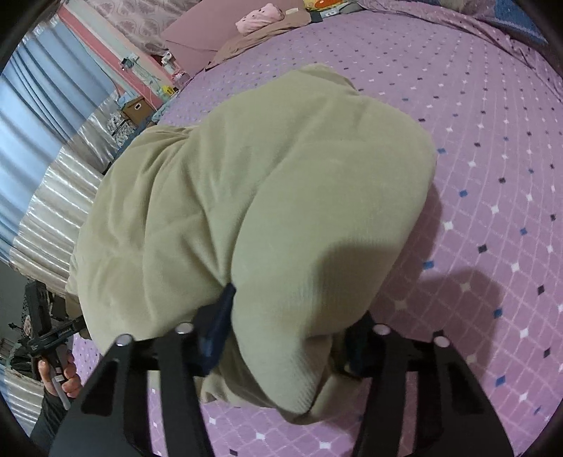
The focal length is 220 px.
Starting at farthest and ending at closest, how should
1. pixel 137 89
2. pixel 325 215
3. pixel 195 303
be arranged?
pixel 137 89 > pixel 195 303 > pixel 325 215

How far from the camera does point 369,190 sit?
0.083 m

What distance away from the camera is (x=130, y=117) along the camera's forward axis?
139.6cm

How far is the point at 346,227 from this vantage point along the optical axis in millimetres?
79

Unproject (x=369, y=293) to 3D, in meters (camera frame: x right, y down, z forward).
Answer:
(0.035, 0.025, 0.079)

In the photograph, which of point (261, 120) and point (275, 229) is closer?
point (275, 229)

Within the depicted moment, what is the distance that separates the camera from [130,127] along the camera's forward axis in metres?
1.410

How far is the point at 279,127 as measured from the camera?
0.111 metres

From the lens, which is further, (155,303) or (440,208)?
(440,208)

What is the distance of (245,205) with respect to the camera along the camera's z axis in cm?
10.9

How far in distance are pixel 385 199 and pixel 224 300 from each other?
84 millimetres

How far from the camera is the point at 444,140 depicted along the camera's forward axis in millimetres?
147

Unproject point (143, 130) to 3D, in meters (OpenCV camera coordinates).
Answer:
(-1.162, -0.844, 1.397)

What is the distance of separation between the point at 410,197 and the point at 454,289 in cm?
7.8

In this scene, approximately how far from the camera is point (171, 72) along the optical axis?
1.326m

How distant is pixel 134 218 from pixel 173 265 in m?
0.068

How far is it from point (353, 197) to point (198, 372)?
0.092 meters
